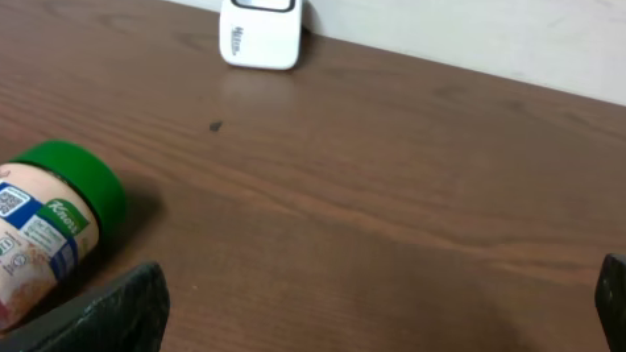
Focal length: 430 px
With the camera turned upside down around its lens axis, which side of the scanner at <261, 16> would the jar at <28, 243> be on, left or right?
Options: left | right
right
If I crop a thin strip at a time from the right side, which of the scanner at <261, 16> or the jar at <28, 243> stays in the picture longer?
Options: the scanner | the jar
the jar
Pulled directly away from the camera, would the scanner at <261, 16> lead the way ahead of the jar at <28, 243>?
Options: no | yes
yes
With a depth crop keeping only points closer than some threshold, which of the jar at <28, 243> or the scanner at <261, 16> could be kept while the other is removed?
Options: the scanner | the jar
the jar
